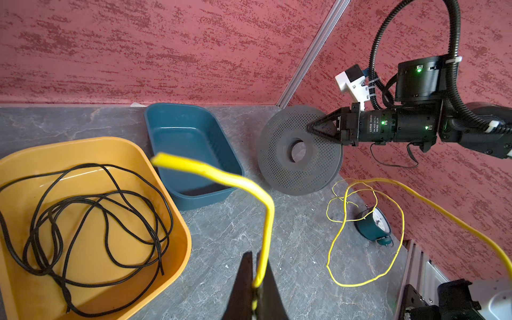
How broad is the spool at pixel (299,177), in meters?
roughly 0.158 m

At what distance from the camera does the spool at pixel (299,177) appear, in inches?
roughly 15.8 in

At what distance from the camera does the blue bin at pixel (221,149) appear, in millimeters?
roughly 448 mm

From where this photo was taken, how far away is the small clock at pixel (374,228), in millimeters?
roughly 512 mm

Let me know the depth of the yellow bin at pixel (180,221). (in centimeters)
roughly 26.8 cm

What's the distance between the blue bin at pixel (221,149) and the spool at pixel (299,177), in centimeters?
roughly 19.7 cm

